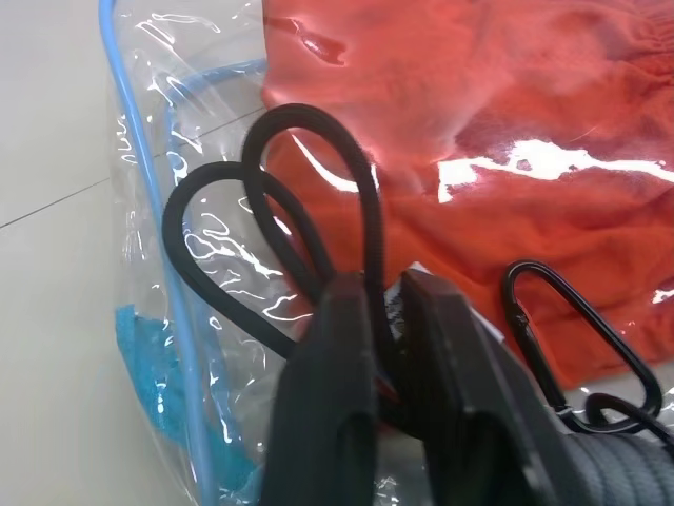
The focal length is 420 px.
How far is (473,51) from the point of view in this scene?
13.6cm

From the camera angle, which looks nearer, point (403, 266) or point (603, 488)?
point (603, 488)

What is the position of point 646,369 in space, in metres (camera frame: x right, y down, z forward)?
(0.079, 0.030, 0.105)

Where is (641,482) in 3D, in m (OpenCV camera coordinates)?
(0.052, 0.039, 0.071)

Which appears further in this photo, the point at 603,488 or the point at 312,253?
the point at 312,253

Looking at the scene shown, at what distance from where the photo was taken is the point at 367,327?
68mm

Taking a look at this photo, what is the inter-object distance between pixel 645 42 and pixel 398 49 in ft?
0.270

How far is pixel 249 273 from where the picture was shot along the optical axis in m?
0.111

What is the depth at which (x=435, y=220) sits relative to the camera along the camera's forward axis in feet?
0.387

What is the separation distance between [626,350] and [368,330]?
0.081m

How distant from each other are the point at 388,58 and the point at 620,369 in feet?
0.376

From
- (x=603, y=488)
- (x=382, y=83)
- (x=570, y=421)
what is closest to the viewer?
(x=603, y=488)

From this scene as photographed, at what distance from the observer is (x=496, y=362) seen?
6.7 cm

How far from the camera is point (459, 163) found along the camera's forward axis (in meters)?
0.120

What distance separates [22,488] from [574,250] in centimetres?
17.5

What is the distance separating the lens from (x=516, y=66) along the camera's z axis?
133mm

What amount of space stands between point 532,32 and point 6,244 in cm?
20.8

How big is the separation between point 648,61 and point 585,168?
50 mm

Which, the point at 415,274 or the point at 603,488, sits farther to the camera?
the point at 415,274

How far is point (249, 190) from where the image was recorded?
0.108 m

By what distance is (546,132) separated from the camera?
12.6 cm

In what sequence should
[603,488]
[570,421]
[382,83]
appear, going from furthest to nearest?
[382,83] → [570,421] → [603,488]

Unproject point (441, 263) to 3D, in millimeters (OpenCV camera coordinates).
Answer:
(29, 2, 117)
